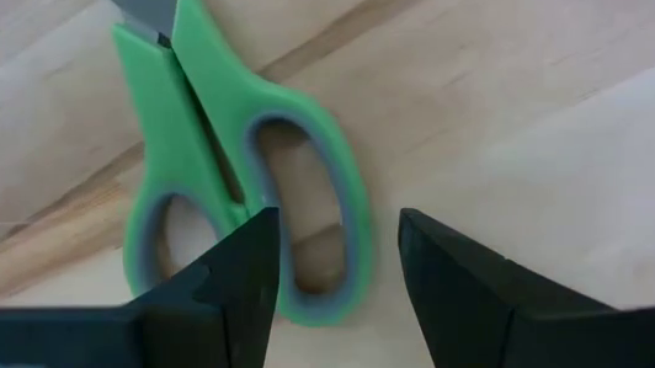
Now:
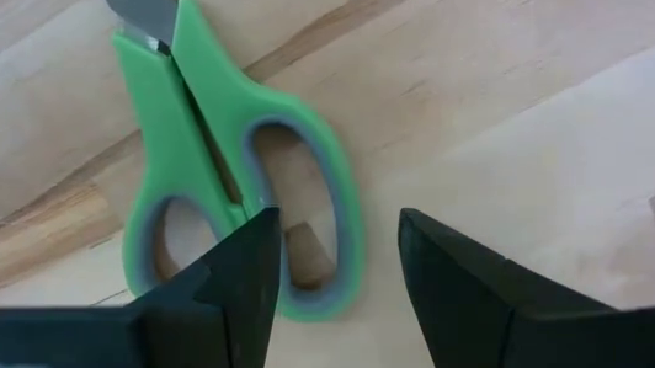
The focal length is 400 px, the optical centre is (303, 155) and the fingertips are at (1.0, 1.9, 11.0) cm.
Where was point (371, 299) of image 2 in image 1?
[377, 303]
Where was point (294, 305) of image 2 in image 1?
[300, 309]
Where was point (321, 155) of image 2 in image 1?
[327, 153]
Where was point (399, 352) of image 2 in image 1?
[408, 359]
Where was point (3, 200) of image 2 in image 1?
[29, 198]
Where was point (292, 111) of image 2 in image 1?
[297, 107]
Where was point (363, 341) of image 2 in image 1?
[370, 346]
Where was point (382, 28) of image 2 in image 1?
[414, 20]
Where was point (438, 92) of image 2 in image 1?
[465, 92]
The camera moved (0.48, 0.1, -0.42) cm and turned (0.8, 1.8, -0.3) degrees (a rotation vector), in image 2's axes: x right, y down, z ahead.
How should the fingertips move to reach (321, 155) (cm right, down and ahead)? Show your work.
Match in image 1: (327, 153)
Lens distortion: small
With the camera's turn undone = (327, 153) rotated by (-0.8, -1.8, 0.3) degrees = (314, 159)
Shift in x = 314 - 321 = -7 px, too small to triangulate
Estimated depth ~ 11.1 cm
Right of the camera = (x - centre x) * depth / focal length = (321 - 303) * 11.1 / 400 = 0.5 cm
Down from the camera = (y - centre y) * depth / focal length = (155 - 155) * 11.1 / 400 = 0.0 cm
Offset = (right, down, depth) - fingertips = (0.5, 0.0, 11.1) - (1.0, 1.9, 11.0) = (-0.5, -1.9, 0.1) cm
Between the fingers? maybe
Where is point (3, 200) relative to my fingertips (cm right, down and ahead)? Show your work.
Match in image 1: (29, 198)
Lens distortion: small
With the camera's turn undone = (29, 198) rotated by (-0.8, -1.8, 0.3) degrees = (9, 203)
Shift in x = 9 - 3 = 6 px, too small to triangulate
Estimated depth ~ 12.9 cm
Right of the camera = (x - centre x) * depth / focal length = (3 - 303) * 12.9 / 400 = -9.7 cm
Down from the camera = (y - centre y) * depth / focal length = (200 - 155) * 12.9 / 400 = 1.5 cm
Offset = (right, down, depth) - fingertips = (-9.7, 1.5, 12.9) - (1.0, 1.9, 11.0) = (-10.7, -0.4, 1.9) cm
Between the fingers? no
